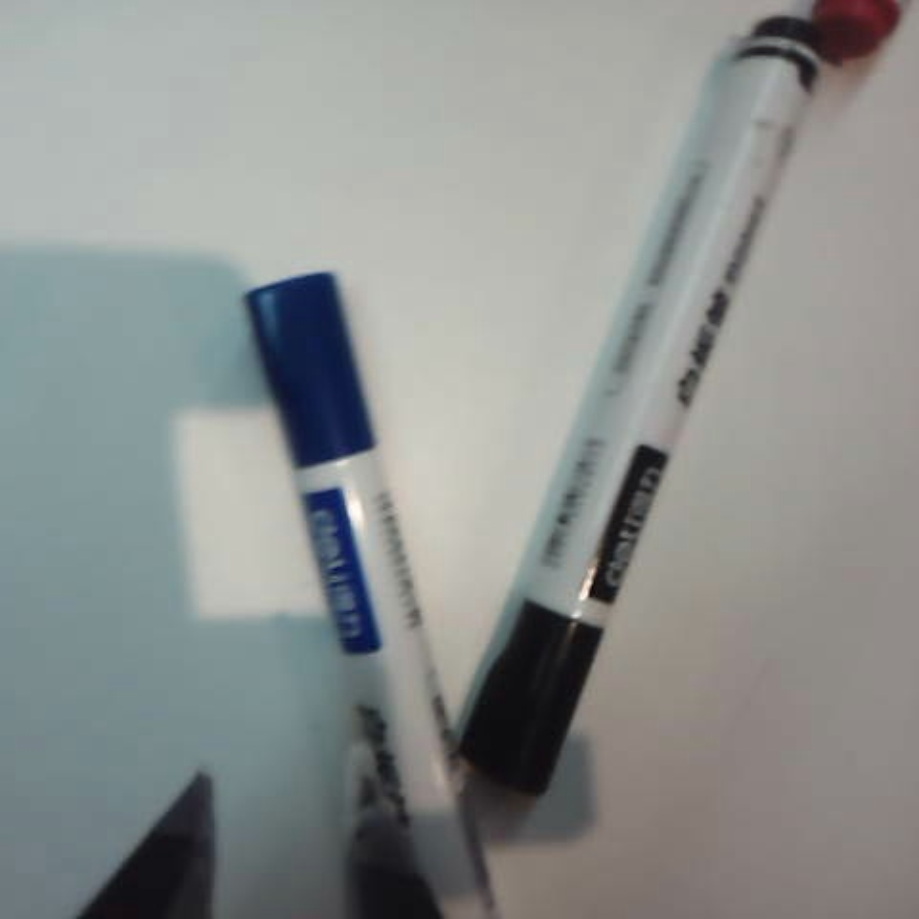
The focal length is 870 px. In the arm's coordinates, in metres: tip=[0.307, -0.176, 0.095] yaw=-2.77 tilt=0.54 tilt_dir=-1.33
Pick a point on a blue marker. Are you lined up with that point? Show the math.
Blue marker: pixel (401, 722)
Spot straight below the gripper: (290, 677)
Gap right in the image ≈ 0.019 m
Gap up in the image ≈ -0.005 m
Image right, in the arm's axes = (cos(yaw), sin(yaw)) = (cos(-2.77), sin(-2.77)) = (-0.932, -0.363)
Image up, in the arm's axes = (-sin(yaw), cos(yaw)) = (0.363, -0.932)
Move = gap right · image right + gap up · image up = 0.019 · (-0.932, -0.363) + (-0.005) · (0.363, -0.932) = (-0.020, -0.002) m
Target = tip + move = (0.307, -0.176) + (-0.020, -0.002) = (0.287, -0.178) m
Length of the move = √((-0.020)² + (-0.002)²) = 0.02010 m
Lined up (within 0.02 m)? 0.02010 ≥ 0.02, so no
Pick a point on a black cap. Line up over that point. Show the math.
Black cap: pixel (525, 707)
Spot straight below the gripper: (290, 677)
Gap right in the image ≈ 0.042 m
Gap up in the image ≈ -0.003 m
Image right, in the arm's axes = (cos(yaw), sin(yaw)) = (cos(-2.77), sin(-2.77)) = (-0.932, -0.363)
Image up, in the arm's axes = (-sin(yaw), cos(yaw)) = (0.363, -0.932)
Move = gap right · image right + gap up · image up = 0.042 · (-0.932, -0.363) + (-0.003) · (0.363, -0.932) = (-0.040, -0.012) m
Target = tip + move = (0.307, -0.176) + (-0.040, -0.012) = (0.267, -0.188) m
Length of the move = √((-0.040)² + (-0.012)²) = 0.042 m
Lined up before the move (within 0.02 m)? 0.042 ≥ 0.02, so no
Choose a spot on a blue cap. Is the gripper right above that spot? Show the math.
Blue cap: pixel (295, 314)
Spot straight below the gripper: (290, 677)
Gap right in the image ≈ -0.001 m
Gap up in the image ≈ 0.064 m
Image right, in the arm's axes = (cos(yaw), sin(yaw)) = (cos(-2.77), sin(-2.77)) = (-0.932, -0.363)
Image up, in the arm's axes = (-sin(yaw), cos(yaw)) = (0.363, -0.932)
Move = gap right · image right + gap up · image up = -0.001 · (-0.932, -0.363) + 0.064 · (0.363, -0.932) = (0.024, -0.059) m
Target = tip + move = (0.307, -0.176) + (0.024, -0.059) = (0.331, -0.235) m
Length of the move = √(0.024² + (-0.059)²) = 0.064 m
Lined up (within 0.02 m)? 0.064 ≥ 0.02, so no
